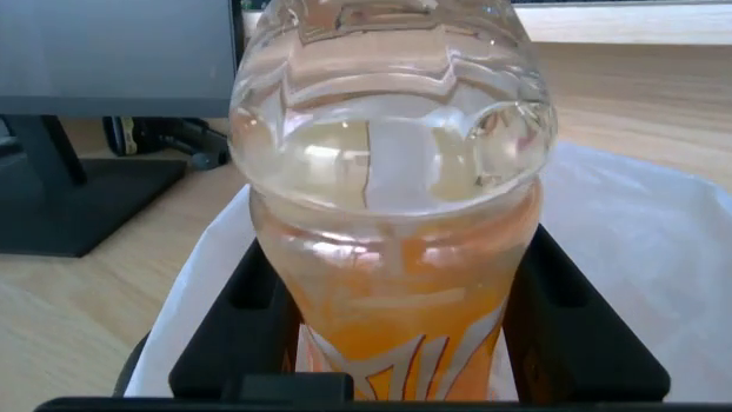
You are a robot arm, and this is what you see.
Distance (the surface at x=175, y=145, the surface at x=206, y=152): 5.8 centimetres
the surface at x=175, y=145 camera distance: 51.1 centimetres
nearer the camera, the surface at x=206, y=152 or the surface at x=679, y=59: the surface at x=679, y=59
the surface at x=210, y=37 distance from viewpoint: 30.3 centimetres
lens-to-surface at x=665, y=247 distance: 14.0 centimetres
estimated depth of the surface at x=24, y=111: 34.6 centimetres
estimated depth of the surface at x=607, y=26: 23.0 centimetres
